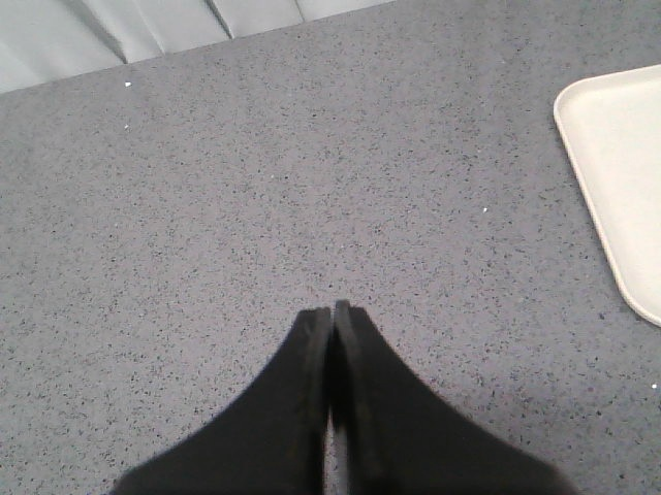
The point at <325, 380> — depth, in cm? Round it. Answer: It's 10 centimeters away.
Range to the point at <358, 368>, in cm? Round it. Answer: Approximately 9 centimeters.
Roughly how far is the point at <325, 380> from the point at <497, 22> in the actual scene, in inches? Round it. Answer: That's roughly 20 inches.
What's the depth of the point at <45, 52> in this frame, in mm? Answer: 621 millimeters or so.
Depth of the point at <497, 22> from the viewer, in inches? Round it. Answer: About 20 inches from the camera.
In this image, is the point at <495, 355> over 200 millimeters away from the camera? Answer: yes
